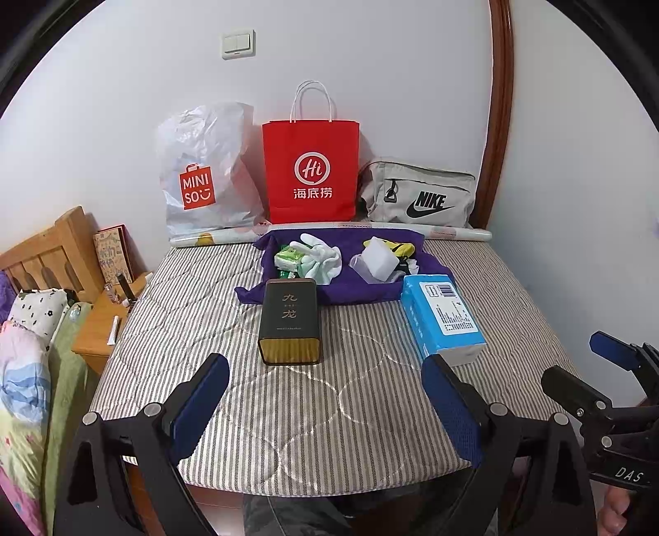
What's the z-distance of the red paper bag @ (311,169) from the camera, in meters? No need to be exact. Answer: 0.56 meters.
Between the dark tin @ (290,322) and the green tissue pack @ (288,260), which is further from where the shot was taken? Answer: The green tissue pack.
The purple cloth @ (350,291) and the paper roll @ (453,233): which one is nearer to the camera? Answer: The purple cloth.
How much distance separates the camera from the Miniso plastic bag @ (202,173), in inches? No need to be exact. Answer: 19 inches.
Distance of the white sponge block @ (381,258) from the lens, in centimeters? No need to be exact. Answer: 45 centimeters.
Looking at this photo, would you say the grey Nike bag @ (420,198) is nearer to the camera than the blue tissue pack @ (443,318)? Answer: No.
